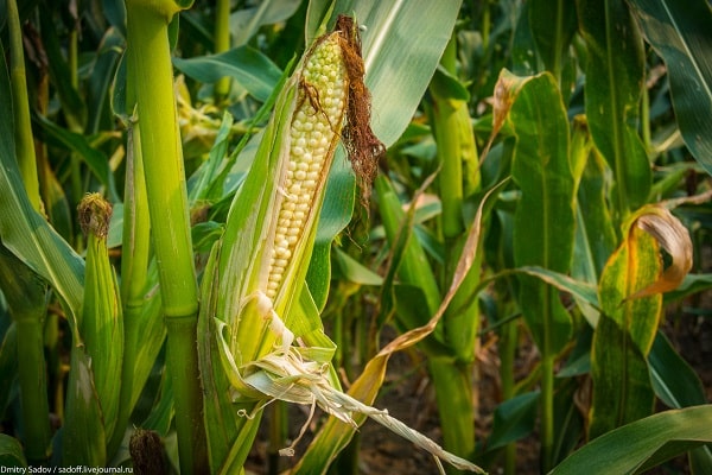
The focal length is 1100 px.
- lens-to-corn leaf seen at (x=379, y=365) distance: 82.6 cm.
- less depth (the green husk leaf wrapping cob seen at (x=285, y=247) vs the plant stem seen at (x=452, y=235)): The green husk leaf wrapping cob.
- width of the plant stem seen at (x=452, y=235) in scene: 3.2 cm.
